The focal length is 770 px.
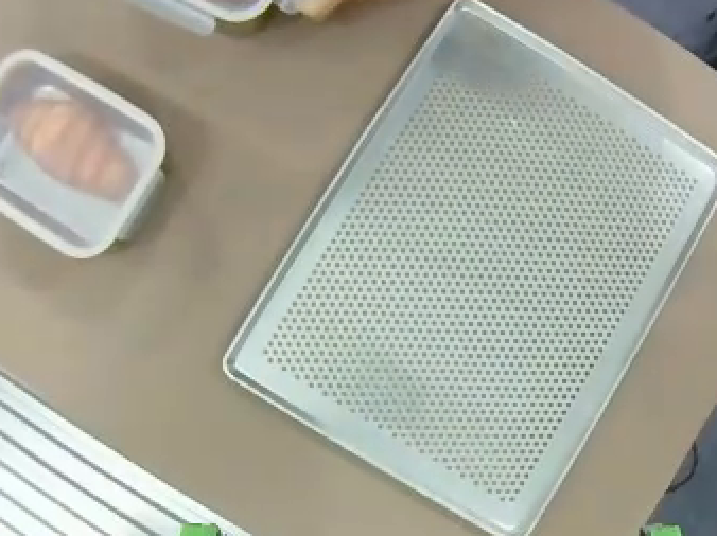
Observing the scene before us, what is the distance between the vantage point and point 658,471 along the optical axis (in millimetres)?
643

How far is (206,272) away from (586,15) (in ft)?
1.403

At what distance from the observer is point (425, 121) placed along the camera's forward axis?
0.677 meters

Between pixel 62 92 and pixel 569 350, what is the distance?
52.6 cm

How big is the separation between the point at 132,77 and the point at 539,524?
0.554 m

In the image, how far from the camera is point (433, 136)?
67.5 centimetres

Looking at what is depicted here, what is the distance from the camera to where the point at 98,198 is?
2.216 ft

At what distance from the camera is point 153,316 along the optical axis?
665mm

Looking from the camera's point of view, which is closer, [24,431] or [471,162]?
[471,162]

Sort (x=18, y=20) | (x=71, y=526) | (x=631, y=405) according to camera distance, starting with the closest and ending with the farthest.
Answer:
(x=631, y=405) < (x=18, y=20) < (x=71, y=526)

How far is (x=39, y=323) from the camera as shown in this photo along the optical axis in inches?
26.24

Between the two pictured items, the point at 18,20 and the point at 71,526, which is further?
the point at 71,526

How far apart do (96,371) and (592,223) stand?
465 mm

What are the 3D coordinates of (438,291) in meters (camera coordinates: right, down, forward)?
(0.069, 0.020, 0.661)

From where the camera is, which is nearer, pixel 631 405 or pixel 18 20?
pixel 631 405

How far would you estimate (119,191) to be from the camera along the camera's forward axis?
0.668m

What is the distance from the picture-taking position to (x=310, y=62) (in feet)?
2.250

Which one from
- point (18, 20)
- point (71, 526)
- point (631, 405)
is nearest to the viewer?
point (631, 405)

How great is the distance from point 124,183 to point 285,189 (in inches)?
5.77

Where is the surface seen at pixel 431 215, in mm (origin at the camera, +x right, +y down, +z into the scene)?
(63, -47, 668)

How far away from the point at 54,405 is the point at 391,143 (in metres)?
0.386

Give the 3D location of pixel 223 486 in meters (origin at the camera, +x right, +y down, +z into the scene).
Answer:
(-0.121, 0.189, 0.648)

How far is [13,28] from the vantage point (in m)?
0.697
